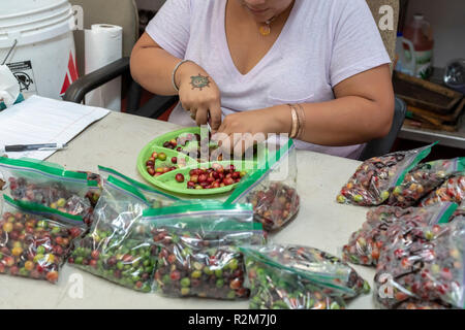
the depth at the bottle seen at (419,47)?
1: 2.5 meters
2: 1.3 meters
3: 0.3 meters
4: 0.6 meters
1
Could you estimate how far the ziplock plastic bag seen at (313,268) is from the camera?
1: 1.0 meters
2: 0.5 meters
1
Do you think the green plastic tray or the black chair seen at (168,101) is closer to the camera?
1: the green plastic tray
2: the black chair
1
